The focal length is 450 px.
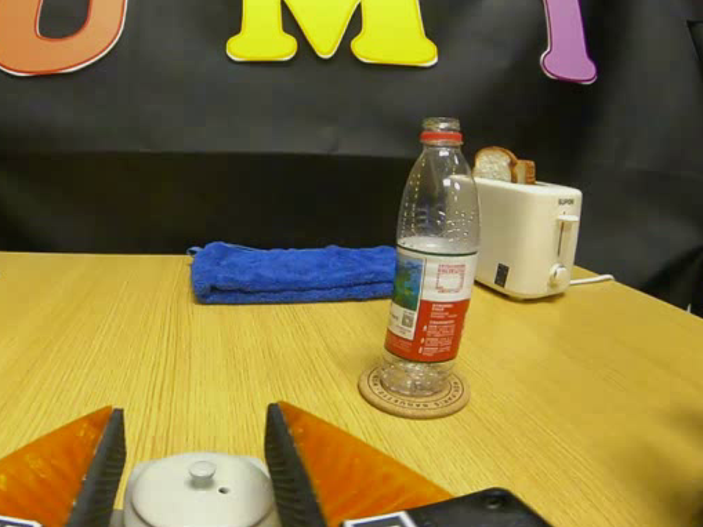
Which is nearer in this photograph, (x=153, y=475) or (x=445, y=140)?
(x=153, y=475)

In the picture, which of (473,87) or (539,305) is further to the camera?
(473,87)

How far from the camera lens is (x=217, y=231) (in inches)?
25.62

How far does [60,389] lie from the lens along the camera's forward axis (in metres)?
0.252

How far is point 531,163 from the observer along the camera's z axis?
0.555m

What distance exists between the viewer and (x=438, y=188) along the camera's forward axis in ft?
0.931

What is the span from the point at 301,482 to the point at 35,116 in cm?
72.1

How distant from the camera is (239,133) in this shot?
610mm

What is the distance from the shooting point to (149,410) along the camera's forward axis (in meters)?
0.257

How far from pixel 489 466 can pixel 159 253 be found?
588 mm

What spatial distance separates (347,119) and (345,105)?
0.025 metres

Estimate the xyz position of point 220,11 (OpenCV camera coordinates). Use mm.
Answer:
(-174, -450, 559)

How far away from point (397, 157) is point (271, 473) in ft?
2.010

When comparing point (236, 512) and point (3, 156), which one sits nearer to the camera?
point (236, 512)

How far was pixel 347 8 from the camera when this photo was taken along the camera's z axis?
592 millimetres

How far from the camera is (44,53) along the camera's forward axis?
504mm

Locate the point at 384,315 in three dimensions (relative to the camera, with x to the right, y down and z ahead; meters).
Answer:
(0.038, 0.063, 0.476)

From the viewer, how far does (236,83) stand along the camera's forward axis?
23.34 inches

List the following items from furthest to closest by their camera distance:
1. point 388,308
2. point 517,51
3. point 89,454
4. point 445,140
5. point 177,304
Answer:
1. point 517,51
2. point 388,308
3. point 177,304
4. point 445,140
5. point 89,454

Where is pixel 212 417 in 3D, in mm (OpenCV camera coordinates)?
(-85, 118, 264)

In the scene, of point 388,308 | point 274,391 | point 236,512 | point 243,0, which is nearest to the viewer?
point 236,512

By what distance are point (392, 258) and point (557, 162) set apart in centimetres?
41.8

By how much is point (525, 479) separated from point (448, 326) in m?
0.136
